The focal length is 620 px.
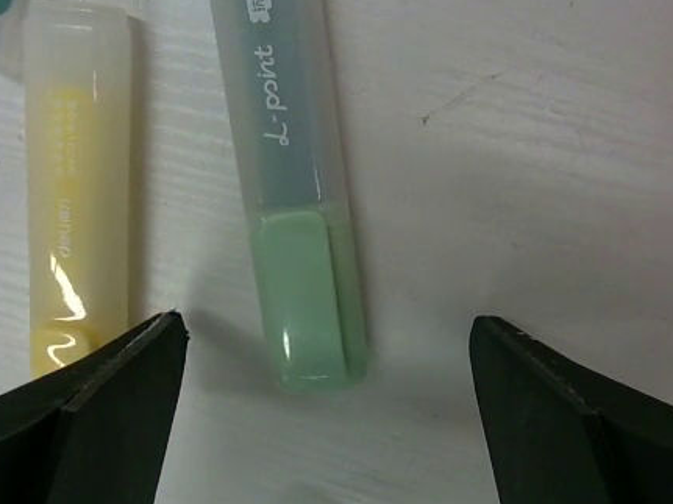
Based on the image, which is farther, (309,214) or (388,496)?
(388,496)

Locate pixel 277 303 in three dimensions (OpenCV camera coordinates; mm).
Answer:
(-14, 12, 144)

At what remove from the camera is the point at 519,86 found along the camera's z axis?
0.448ft

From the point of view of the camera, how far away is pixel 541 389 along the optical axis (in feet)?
0.330

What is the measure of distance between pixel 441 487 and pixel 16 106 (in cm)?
14.4

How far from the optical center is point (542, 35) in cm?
13.3

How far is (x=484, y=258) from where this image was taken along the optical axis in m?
0.146

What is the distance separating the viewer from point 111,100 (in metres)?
0.138

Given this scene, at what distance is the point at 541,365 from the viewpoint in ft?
0.350

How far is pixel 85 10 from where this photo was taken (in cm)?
13.6

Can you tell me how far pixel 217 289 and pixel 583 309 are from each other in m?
0.089

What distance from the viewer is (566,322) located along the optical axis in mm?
149

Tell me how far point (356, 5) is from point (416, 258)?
0.059 meters

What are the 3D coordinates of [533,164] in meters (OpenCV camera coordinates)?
(0.045, -0.020, 0.140)

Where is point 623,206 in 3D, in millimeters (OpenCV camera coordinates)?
(66, -10, 141)

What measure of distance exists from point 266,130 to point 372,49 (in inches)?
1.17

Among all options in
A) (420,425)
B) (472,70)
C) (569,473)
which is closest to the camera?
(569,473)

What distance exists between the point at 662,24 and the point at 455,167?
0.053m

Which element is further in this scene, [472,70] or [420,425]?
[420,425]

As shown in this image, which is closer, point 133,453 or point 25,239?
point 133,453

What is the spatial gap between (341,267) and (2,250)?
0.088 meters

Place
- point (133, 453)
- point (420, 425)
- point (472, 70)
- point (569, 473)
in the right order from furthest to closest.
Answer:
1. point (420, 425)
2. point (472, 70)
3. point (133, 453)
4. point (569, 473)

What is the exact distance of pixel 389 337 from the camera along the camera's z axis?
153mm
